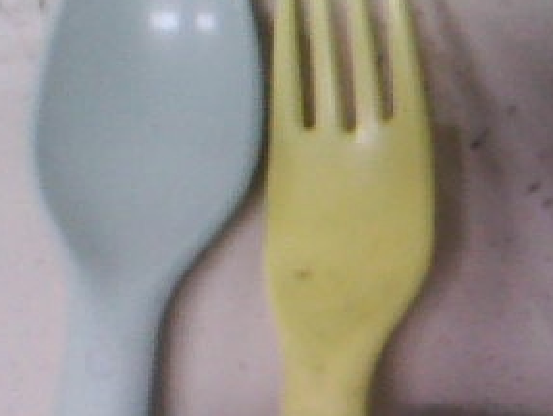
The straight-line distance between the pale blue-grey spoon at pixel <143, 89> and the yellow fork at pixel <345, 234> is 0.035 m.
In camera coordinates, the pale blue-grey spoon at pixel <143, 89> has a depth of 0.135 m.
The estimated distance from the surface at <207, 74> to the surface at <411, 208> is 0.035 m.
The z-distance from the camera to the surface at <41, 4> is 0.146 m.
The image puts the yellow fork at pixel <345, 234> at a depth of 0.128 m.
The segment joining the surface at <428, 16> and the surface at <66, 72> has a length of 0.052 m.
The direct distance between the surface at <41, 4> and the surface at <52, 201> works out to 0.032 m.
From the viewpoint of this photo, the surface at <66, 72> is 0.138 m away.
